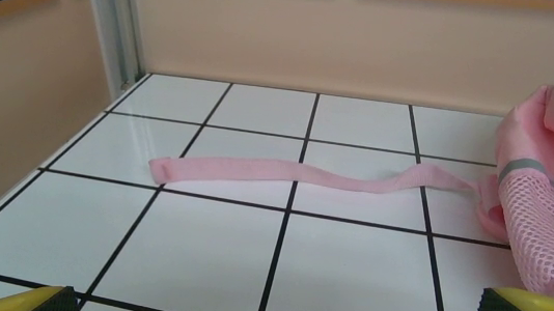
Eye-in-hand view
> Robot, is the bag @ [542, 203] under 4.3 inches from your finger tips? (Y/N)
N
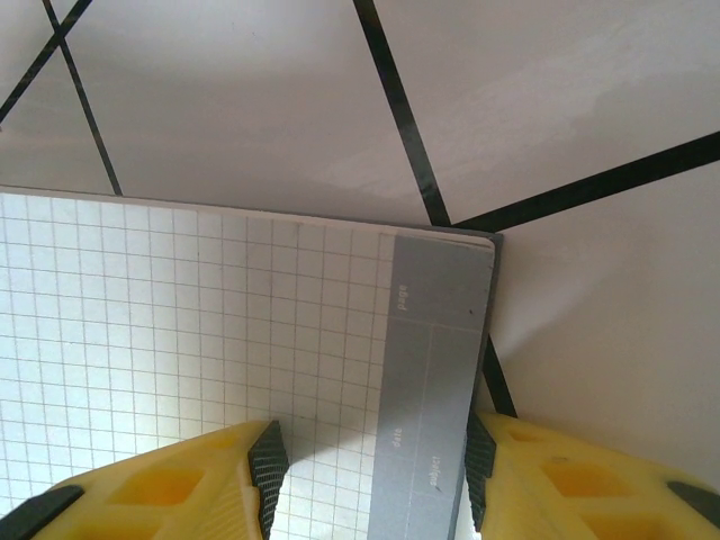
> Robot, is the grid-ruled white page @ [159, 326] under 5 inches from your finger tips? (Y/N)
Y
